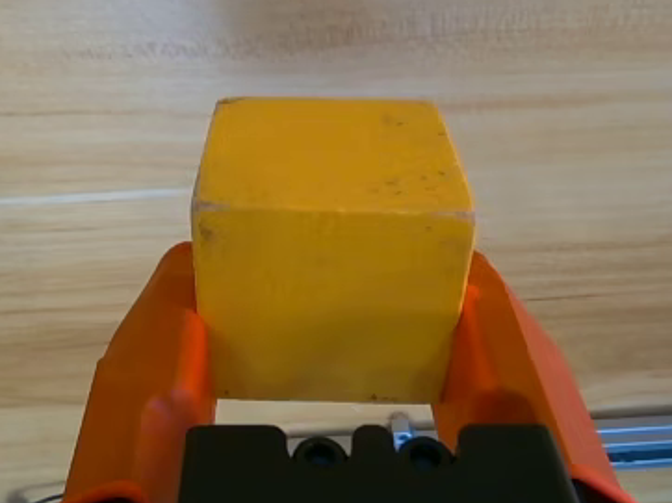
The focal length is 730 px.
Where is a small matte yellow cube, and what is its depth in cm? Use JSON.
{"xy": [333, 216], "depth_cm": 10.8}
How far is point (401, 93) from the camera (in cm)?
21.3
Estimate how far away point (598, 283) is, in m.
0.25
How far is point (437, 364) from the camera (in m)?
0.12
